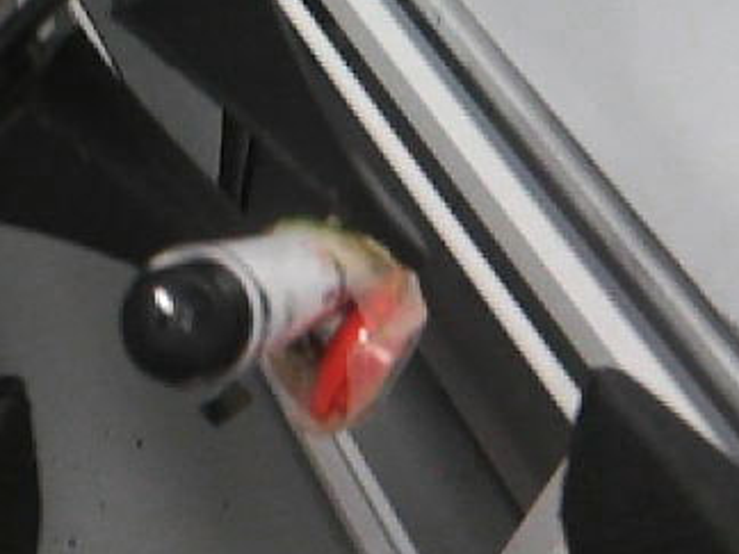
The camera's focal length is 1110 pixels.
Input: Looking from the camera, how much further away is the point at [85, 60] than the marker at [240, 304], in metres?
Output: 0.052 m.
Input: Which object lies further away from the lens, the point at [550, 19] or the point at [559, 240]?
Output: The point at [559, 240].
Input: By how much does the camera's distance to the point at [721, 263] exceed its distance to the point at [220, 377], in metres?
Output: 0.211 m.
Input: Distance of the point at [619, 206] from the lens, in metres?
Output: 0.373 m.
